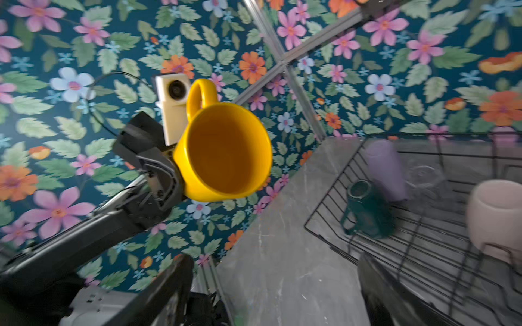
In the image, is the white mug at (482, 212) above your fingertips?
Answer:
Yes.
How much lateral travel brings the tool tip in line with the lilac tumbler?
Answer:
From here, 249 mm to the right.
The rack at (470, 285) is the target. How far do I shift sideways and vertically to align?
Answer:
The offset is 326 mm to the right and 226 mm down.
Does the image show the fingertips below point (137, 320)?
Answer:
No.
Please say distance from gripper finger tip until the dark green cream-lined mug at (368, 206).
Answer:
Approximately 346 mm.
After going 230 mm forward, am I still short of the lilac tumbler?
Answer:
yes
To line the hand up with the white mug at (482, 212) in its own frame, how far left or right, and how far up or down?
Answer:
To center the white mug at (482, 212) on the tool axis, the gripper moves 306 mm to the right and 99 mm down.
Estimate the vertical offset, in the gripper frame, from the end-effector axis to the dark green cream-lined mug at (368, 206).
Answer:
In the gripper frame, the vertical correction needed to align with the dark green cream-lined mug at (368, 206) is 166 mm down.
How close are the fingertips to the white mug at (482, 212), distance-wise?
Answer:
Estimated at 349 mm.
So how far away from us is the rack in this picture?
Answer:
It's 300 mm away.
